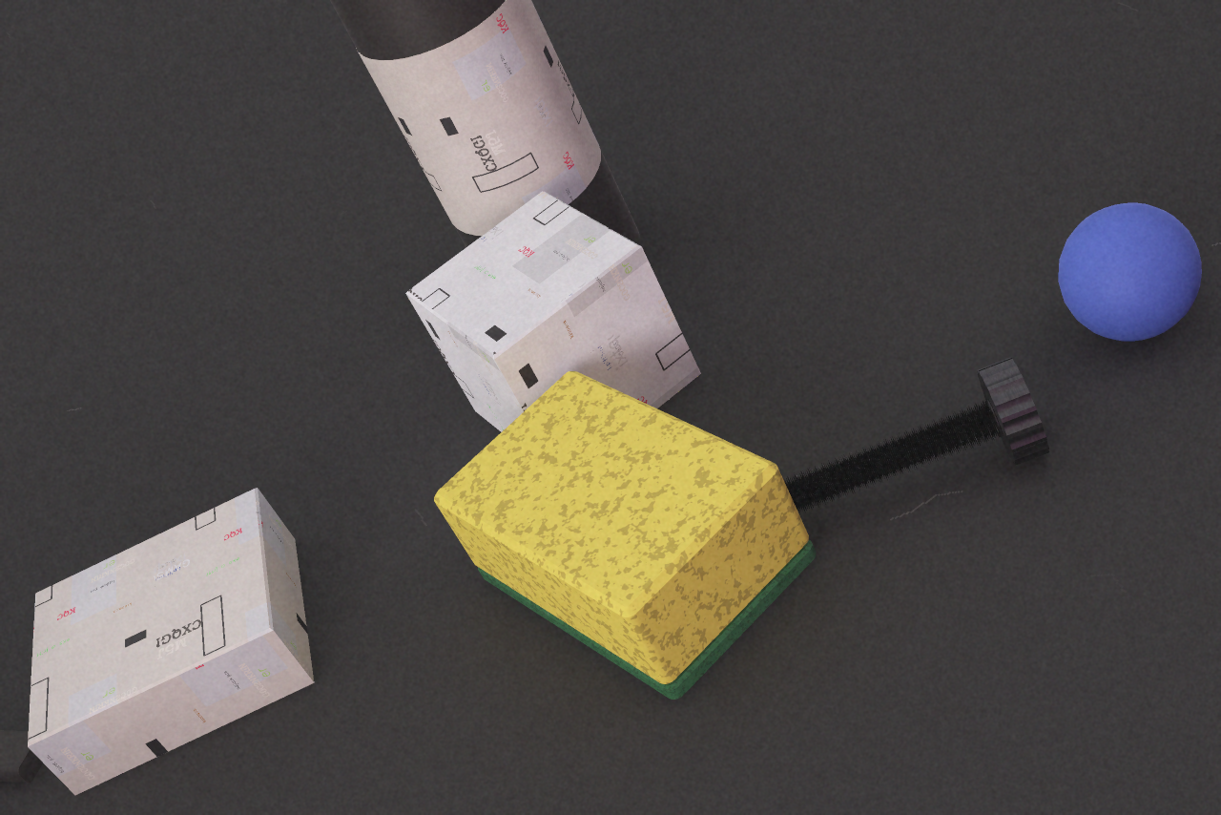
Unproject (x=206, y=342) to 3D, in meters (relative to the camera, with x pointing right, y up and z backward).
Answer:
(-0.165, 0.027, -0.709)

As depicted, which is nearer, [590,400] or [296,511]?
[590,400]

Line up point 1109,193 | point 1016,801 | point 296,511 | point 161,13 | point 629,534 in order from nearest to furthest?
point 1016,801 < point 629,534 < point 1109,193 < point 296,511 < point 161,13

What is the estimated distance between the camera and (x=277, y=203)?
30.43 inches

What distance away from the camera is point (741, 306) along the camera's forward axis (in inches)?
23.30

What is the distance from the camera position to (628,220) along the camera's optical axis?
63.3cm

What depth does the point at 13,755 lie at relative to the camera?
1.815 feet

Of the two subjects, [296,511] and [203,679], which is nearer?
[203,679]

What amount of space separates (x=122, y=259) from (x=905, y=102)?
36.6 cm

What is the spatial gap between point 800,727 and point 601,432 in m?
0.108

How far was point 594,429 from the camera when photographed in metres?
0.511

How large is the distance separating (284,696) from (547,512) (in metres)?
0.111

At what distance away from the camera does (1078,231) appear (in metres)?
0.497

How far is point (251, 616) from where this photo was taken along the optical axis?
527 mm

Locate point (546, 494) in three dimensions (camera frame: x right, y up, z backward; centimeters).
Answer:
(-1.9, -2.5, -49.8)

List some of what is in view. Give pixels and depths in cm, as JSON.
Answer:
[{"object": "box", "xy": [167, 642], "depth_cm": 53.3}, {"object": "ball", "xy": [1129, 272], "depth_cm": 48.2}]

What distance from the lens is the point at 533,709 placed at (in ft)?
1.619

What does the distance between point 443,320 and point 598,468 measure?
0.086 metres
